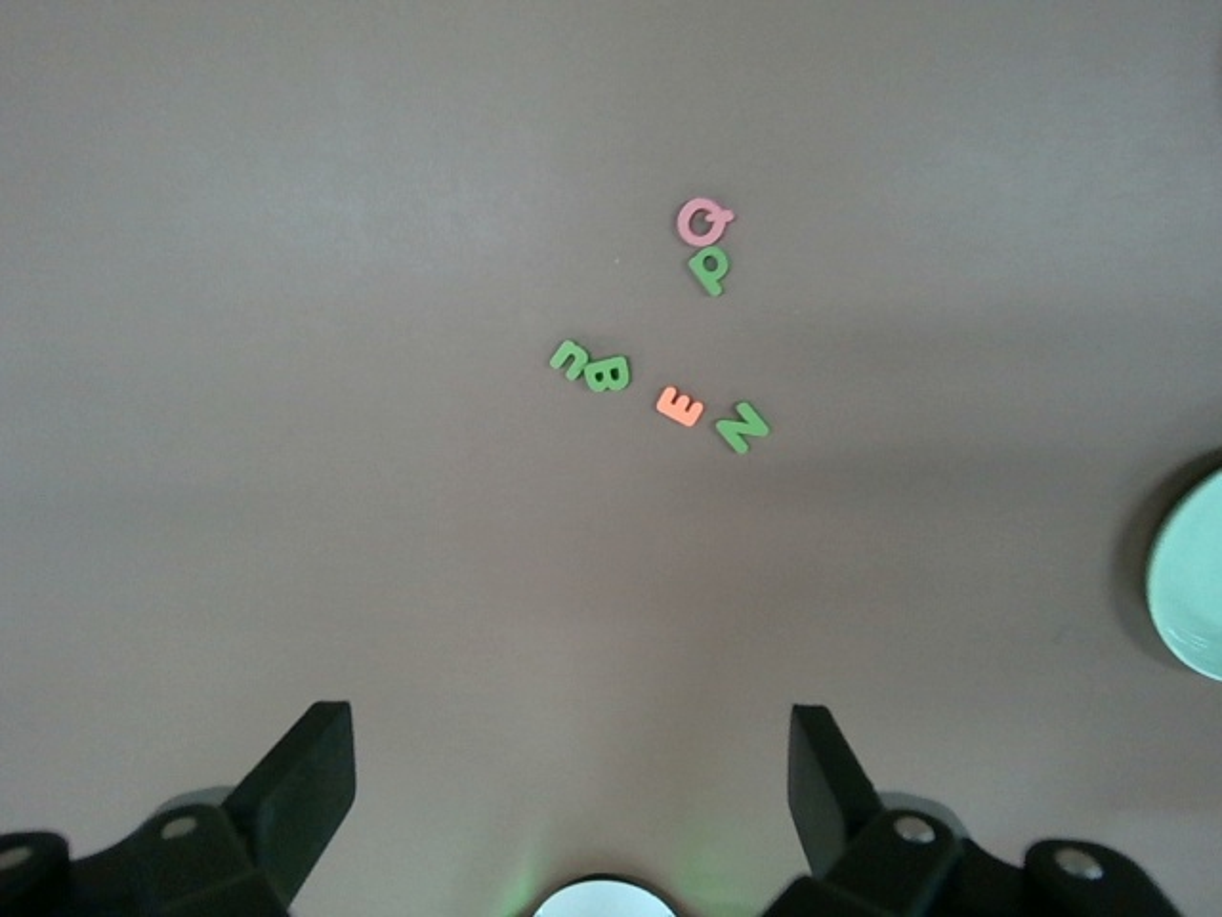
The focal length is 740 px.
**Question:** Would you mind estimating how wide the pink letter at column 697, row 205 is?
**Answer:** 34mm

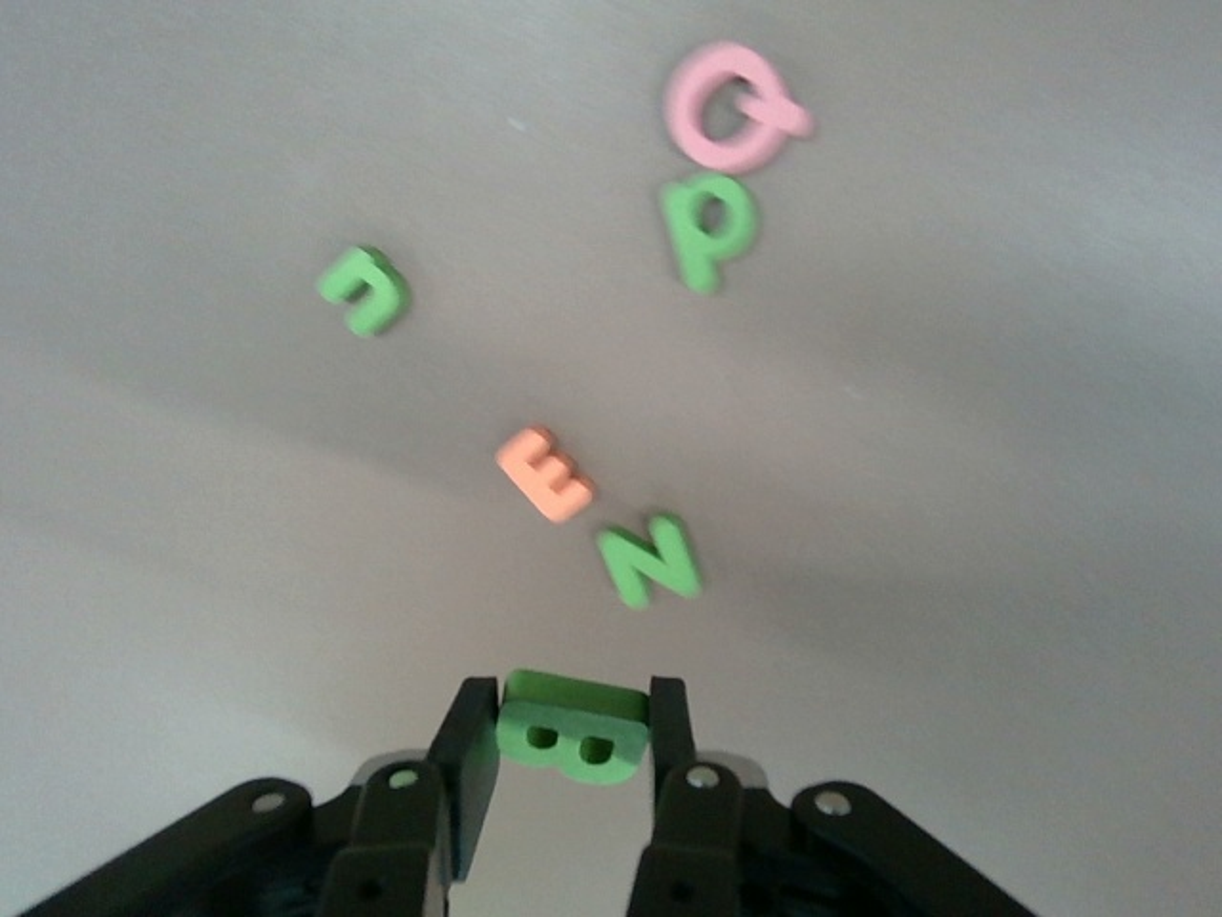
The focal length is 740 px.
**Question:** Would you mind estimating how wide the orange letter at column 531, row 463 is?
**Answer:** 22mm

